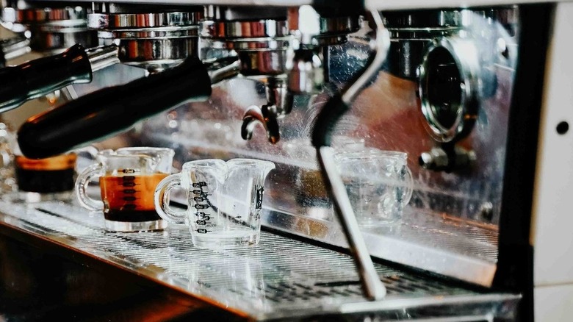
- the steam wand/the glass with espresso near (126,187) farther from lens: the glass with espresso
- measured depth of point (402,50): 994 mm
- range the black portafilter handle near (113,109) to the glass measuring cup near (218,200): 150 mm
